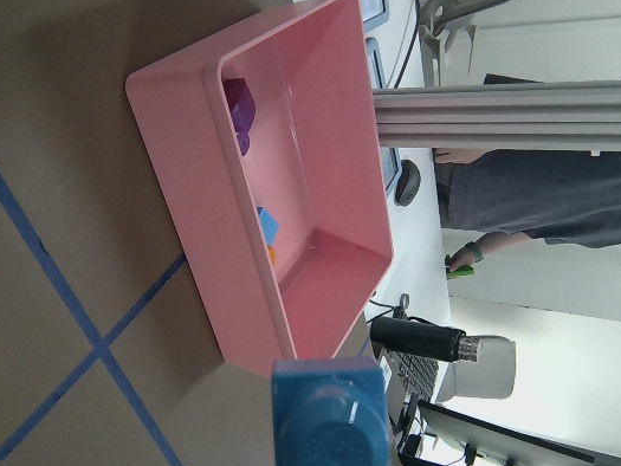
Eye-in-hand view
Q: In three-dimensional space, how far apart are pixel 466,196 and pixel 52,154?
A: Roughly 1311 millimetres.
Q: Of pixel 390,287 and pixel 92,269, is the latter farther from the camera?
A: No.
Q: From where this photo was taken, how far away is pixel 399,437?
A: Roughly 1154 millimetres.
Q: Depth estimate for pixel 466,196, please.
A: Roughly 1535 millimetres.
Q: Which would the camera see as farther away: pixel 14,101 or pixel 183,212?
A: Pixel 183,212.
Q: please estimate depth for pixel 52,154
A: Roughly 374 millimetres.
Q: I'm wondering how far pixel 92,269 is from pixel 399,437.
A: Roughly 914 millimetres.
